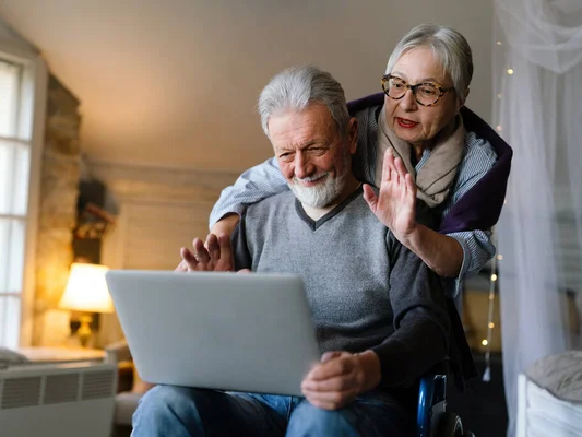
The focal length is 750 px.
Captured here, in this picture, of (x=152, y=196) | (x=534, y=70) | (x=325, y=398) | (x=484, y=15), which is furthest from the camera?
(x=152, y=196)

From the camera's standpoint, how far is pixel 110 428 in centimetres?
371

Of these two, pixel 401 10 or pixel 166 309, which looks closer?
pixel 166 309

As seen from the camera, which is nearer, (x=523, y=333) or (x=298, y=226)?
(x=298, y=226)

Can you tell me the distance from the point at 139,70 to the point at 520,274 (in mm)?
2748

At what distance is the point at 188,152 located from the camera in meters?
5.76

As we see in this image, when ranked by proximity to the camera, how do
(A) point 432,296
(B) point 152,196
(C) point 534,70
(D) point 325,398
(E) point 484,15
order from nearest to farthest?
1. (D) point 325,398
2. (A) point 432,296
3. (C) point 534,70
4. (E) point 484,15
5. (B) point 152,196

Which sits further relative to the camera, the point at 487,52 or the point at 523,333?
the point at 487,52

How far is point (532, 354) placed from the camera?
339cm

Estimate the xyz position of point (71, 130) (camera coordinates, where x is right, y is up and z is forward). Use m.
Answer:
(-1.42, 0.57, 4.83)

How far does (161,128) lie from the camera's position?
5.40 metres

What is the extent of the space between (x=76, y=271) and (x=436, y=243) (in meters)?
3.47

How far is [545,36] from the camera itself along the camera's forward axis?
2.92 m

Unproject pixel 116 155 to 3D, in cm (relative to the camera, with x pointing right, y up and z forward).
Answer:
(-133, 48, 568)

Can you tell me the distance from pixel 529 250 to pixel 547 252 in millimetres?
86

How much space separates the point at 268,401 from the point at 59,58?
365 cm

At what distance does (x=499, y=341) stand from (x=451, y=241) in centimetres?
402

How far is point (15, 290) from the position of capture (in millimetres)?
4458

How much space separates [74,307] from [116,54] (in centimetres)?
158

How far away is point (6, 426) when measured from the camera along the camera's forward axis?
319 centimetres

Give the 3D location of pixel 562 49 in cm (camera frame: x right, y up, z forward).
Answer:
(106, 66, 293)

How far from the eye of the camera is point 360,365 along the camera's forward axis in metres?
1.24

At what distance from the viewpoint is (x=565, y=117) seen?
315cm
